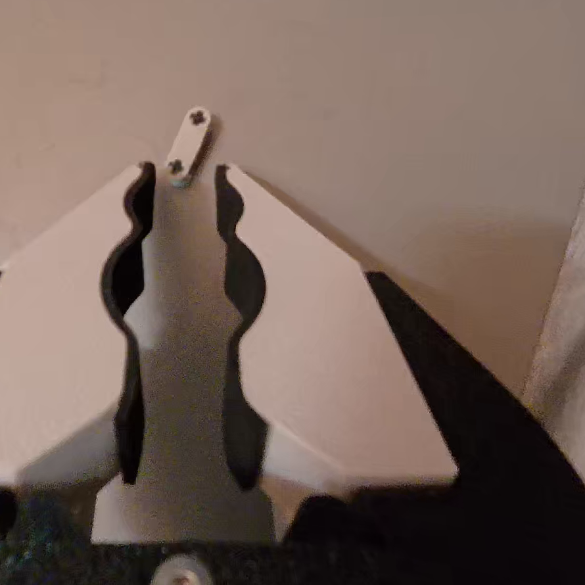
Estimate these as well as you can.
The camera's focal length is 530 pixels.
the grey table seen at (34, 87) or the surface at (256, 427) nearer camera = The surface at (256, 427)
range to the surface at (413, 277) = 0.159m
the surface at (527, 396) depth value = 0.213m
